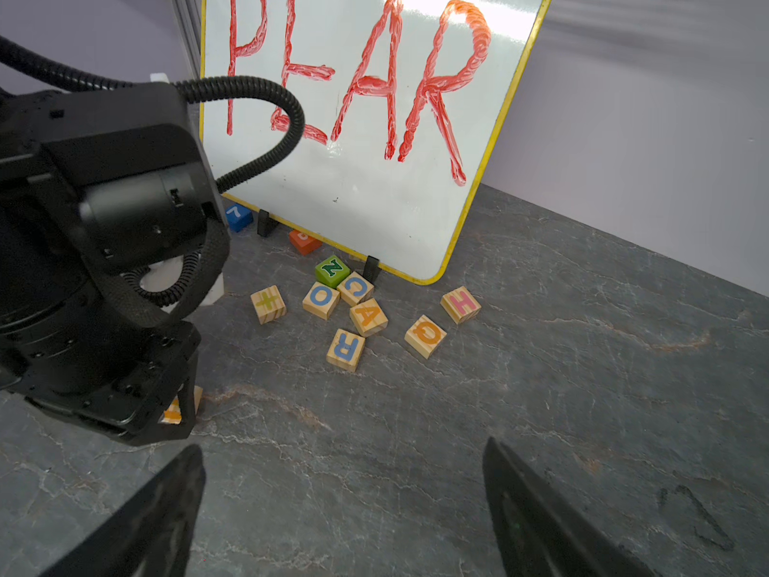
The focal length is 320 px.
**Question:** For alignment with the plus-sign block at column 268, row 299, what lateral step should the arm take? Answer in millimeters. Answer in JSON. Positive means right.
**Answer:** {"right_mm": -82}

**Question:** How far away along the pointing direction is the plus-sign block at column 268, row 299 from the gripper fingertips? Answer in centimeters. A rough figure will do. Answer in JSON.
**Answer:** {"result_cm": 24}

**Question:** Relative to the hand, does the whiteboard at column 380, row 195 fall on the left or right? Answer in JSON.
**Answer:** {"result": "right"}

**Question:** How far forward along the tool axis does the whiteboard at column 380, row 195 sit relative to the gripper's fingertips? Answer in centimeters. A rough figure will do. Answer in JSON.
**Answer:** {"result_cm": 28}

